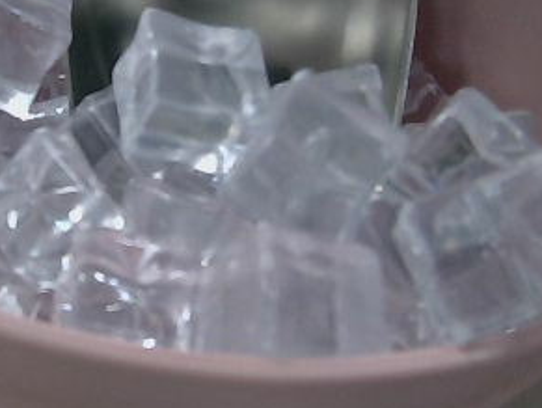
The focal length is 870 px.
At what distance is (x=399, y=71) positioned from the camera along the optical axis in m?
0.23

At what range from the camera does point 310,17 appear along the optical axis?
8.87 inches

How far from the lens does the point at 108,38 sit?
0.22 m

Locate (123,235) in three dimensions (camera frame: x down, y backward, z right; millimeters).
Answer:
(6, -150, -26)

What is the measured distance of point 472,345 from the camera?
12.8 centimetres

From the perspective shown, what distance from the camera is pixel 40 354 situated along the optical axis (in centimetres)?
10.9

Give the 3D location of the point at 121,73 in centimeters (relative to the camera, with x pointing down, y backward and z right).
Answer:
(-2.7, -17.8, -3.1)

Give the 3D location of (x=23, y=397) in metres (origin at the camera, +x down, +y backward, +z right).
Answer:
(0.028, -0.121, -0.035)

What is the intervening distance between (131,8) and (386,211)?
0.09m

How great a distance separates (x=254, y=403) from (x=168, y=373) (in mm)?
13

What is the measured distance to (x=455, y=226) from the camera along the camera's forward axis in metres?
0.15

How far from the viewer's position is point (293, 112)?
164 mm

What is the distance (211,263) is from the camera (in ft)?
0.47

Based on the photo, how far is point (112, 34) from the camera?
0.22 metres
